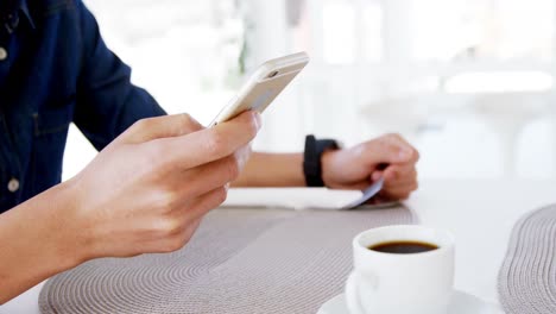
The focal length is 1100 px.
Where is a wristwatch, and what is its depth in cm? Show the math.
Pixel: (315, 158)
Endpoints: (309, 186), (320, 139)
Apparent size = sqrt((320 - 309)^2 + (186 - 139)^2) = 48 px
Actual size: about 5.5 cm
Depth = focal length * actual size / apparent size = 1100 * 5.5 / 48 = 126.0 cm
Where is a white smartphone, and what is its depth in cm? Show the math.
Pixel: (264, 86)
Endpoints: (209, 126), (305, 54)
Apparent size = sqrt((305 - 209)^2 + (126 - 54)^2) = 120 px
Actual size: about 9.5 cm
Depth = focal length * actual size / apparent size = 1100 * 9.5 / 120 = 87.1 cm
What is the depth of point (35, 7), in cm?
125.1
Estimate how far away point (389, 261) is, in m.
0.79
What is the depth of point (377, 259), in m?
0.79
